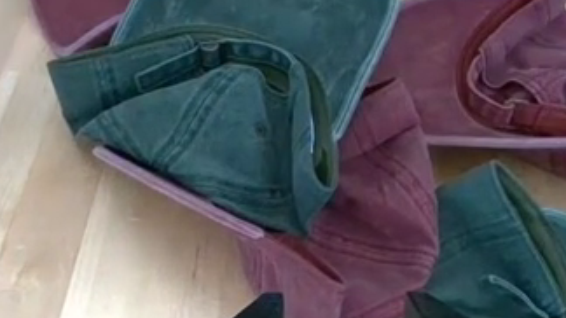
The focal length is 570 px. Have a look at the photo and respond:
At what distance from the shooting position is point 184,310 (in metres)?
0.339

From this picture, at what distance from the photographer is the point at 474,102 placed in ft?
1.405

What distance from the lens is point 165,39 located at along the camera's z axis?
38.5 centimetres

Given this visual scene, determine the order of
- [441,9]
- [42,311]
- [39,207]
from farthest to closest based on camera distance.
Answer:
[441,9] > [39,207] > [42,311]

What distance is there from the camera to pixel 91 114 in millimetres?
385

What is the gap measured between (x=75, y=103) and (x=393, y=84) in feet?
0.693

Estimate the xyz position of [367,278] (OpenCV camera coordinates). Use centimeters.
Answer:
(5.1, 7.3, 33.6)

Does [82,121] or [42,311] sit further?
[82,121]

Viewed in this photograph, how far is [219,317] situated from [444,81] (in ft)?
0.820

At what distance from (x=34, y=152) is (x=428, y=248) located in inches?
10.75

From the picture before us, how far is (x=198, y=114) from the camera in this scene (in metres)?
0.353

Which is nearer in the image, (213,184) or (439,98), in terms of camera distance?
(213,184)

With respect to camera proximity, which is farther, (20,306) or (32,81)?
(32,81)

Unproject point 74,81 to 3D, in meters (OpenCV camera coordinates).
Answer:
(-0.136, -0.050, 0.374)

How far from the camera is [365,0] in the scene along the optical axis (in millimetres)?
386

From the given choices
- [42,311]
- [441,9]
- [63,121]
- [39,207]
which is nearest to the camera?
[42,311]

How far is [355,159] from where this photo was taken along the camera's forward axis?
0.378 metres

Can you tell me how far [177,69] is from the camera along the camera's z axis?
386 millimetres

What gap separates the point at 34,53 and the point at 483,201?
34.5cm

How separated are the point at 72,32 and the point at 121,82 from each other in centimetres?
10.0

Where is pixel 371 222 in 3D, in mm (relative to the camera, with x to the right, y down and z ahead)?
(56, 41, 356)

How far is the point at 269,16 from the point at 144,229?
17.0cm

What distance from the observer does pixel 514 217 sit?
1.103ft
